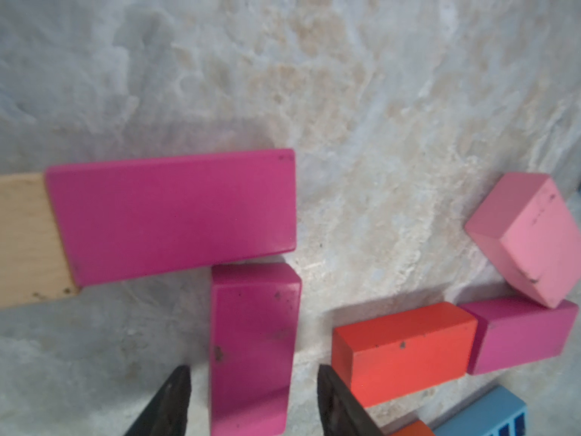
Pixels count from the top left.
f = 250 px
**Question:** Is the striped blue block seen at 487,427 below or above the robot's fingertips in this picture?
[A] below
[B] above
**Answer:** [A]

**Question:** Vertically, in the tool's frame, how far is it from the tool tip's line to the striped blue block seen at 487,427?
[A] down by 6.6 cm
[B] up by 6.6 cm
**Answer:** [A]

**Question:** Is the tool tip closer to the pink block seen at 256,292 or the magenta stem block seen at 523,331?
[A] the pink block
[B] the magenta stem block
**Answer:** [A]

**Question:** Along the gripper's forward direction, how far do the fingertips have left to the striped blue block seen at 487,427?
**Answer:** 1.7 cm

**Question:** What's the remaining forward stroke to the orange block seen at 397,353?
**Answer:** 0.7 cm

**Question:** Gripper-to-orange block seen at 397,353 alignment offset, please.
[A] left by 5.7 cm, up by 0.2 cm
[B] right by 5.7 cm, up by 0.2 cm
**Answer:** [B]

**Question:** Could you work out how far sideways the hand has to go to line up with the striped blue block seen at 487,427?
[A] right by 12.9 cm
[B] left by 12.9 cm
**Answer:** [A]

